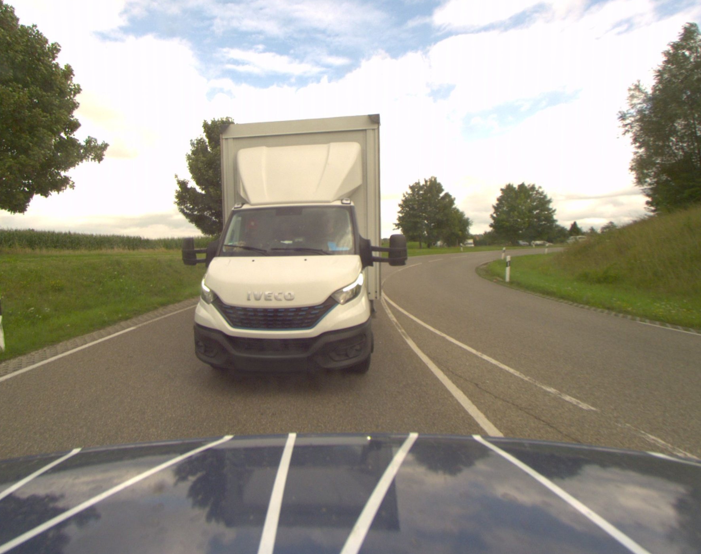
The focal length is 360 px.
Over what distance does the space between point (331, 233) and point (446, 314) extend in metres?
4.87

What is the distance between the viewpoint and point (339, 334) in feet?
12.2

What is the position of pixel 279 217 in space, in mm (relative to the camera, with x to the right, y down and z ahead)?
(-1036, -829, 4883)

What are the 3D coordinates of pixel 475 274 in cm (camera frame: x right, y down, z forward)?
(626, -21, 2036)

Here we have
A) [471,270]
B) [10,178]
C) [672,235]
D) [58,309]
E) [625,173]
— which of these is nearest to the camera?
[58,309]

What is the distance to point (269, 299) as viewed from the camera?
3798mm

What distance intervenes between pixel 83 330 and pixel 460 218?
6680 centimetres

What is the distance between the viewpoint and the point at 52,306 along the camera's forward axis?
770 centimetres

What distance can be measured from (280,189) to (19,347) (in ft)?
17.0

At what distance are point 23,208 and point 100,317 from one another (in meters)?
10.4

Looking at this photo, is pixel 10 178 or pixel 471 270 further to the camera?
pixel 471 270

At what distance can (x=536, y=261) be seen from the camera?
102 feet

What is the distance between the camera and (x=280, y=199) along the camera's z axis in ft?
16.8

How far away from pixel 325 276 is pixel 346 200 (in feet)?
5.14

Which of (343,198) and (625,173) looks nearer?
(343,198)

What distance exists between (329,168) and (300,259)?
6.24 feet

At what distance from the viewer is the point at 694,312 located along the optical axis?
11.3 metres

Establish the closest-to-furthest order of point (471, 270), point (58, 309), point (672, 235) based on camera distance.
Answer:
point (58, 309) < point (672, 235) < point (471, 270)

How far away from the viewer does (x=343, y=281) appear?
4065mm

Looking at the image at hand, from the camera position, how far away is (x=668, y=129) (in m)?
24.1

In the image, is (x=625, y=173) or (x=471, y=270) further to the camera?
(x=625, y=173)

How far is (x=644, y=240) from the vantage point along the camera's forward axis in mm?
17760

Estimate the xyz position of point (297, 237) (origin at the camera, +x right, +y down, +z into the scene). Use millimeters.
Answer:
(-836, -589, 5209)
